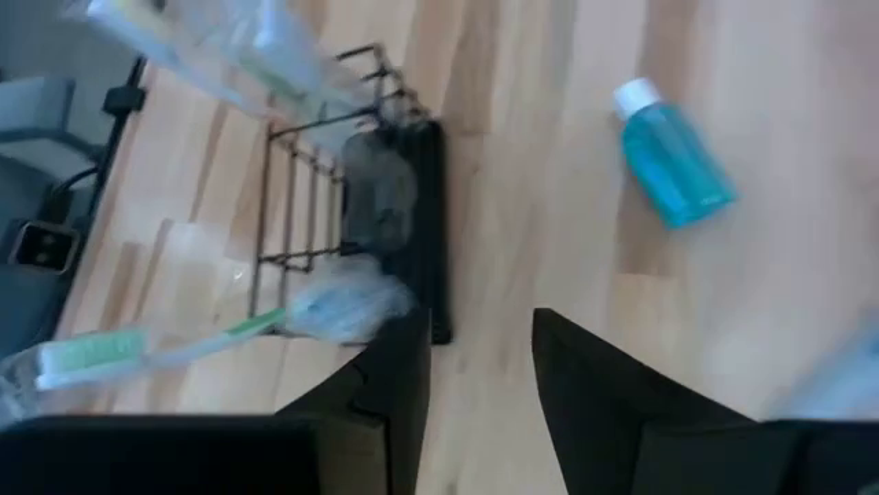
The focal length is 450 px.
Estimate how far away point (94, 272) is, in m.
0.435
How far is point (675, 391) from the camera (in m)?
0.065
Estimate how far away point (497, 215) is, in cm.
30.0
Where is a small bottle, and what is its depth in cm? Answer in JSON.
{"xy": [681, 178], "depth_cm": 24.8}
